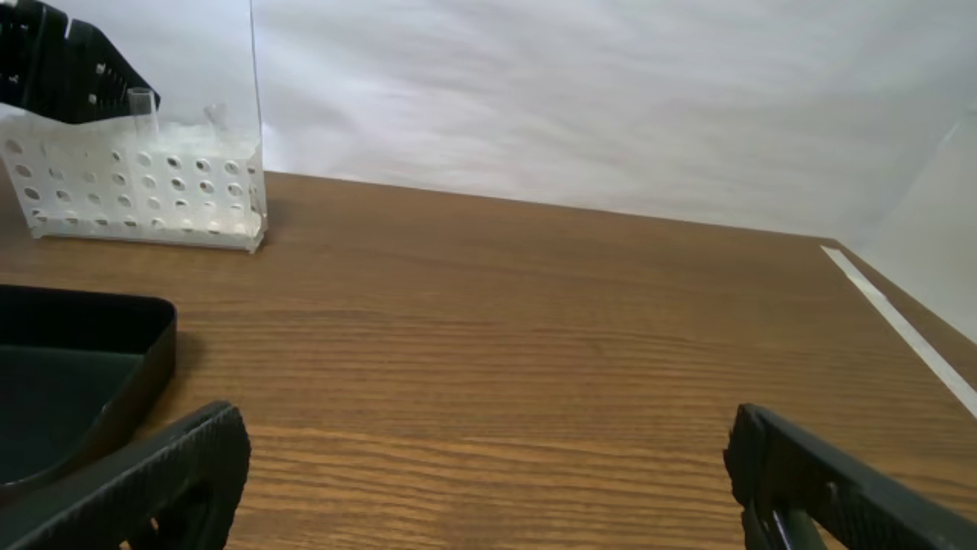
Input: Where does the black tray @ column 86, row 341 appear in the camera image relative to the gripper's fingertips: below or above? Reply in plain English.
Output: The black tray @ column 86, row 341 appears above the gripper's fingertips in the camera image.
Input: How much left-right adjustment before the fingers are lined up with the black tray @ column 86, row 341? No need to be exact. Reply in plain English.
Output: Lining my fingers up with the black tray takes a sideways move of 262 mm to the left.
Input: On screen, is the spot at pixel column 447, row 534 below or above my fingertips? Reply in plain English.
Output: The spot at pixel column 447, row 534 appears below the fingertips in the camera image.
